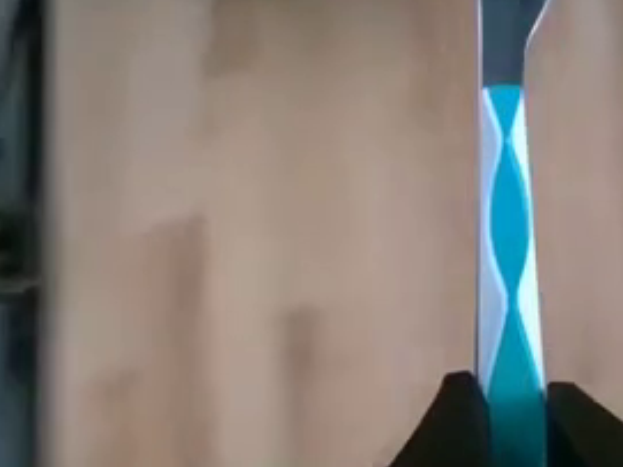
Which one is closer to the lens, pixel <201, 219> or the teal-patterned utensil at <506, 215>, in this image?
The teal-patterned utensil at <506, 215>

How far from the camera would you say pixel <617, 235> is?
0.28 m

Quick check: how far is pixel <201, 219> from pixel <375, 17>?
0.13 m

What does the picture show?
A gripper with dark fingers holds a long, slim item with a teal and white handle and a dark upper part above a light wooden surface.

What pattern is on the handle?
It has a wavy teal band that widens and narrows between white edges.

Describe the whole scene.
A blurry, light brown wooden surface fills most of the view, with a dark area along the left edge. On the right, two black gripper fingers hold a slender teal and white handle that becomes dark grey toward the top of the image.

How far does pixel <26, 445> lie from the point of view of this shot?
0.40 m

